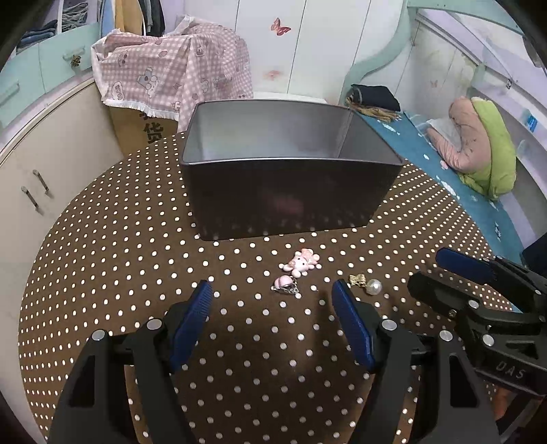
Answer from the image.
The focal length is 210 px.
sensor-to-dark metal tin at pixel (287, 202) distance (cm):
13.2
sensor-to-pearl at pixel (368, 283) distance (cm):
13.6
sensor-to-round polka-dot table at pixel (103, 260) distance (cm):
12.8
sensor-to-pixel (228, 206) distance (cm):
12.5
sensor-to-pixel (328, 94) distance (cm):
126.5
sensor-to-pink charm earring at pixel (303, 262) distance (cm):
13.9
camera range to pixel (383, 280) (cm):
14.4
